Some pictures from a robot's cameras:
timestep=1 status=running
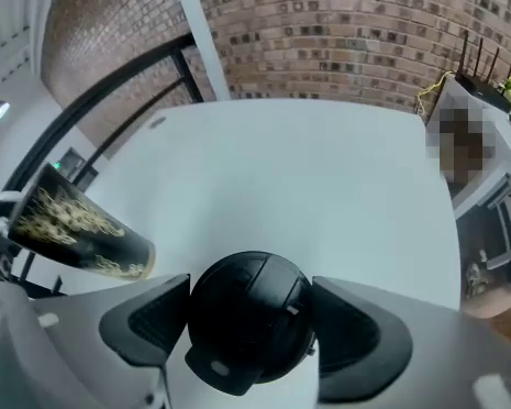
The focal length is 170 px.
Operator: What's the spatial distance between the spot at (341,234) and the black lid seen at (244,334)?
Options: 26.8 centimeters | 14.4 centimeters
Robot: 14.4 centimeters
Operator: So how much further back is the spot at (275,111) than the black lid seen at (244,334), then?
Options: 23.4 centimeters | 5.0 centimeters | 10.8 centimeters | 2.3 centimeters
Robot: 23.4 centimeters
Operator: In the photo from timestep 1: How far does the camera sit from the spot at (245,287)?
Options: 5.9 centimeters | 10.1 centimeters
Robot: 10.1 centimeters
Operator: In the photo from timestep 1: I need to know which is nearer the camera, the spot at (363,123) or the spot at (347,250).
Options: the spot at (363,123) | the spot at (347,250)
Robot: the spot at (347,250)
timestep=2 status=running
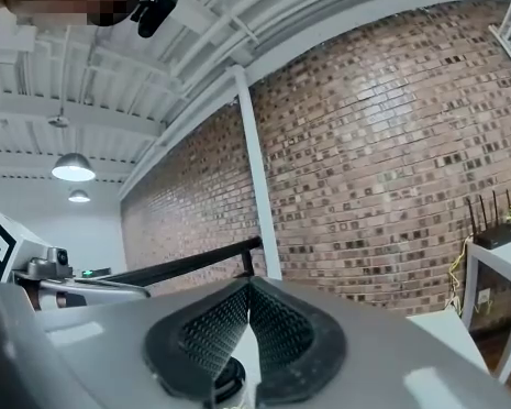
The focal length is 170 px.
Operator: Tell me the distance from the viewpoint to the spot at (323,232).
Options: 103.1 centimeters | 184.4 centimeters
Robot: 103.1 centimeters
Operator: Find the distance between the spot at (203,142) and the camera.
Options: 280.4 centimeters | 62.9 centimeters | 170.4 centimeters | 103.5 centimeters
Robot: 170.4 centimeters
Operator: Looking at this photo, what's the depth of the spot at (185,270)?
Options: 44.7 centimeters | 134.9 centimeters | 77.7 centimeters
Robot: 77.7 centimeters
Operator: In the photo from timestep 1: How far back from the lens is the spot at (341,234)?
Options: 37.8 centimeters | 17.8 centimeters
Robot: 17.8 centimeters
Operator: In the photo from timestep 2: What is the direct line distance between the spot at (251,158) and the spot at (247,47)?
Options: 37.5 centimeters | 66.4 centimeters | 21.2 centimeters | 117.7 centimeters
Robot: 117.7 centimeters
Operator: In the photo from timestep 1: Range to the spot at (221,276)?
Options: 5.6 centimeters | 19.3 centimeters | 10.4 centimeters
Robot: 10.4 centimeters
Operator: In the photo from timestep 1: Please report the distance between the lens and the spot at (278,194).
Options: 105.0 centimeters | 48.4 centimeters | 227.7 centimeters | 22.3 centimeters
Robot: 22.3 centimeters
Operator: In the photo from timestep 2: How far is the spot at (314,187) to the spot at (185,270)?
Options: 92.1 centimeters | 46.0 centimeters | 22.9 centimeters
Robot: 92.1 centimeters
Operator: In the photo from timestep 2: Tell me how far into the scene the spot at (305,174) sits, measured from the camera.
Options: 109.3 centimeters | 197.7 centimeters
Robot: 109.3 centimeters
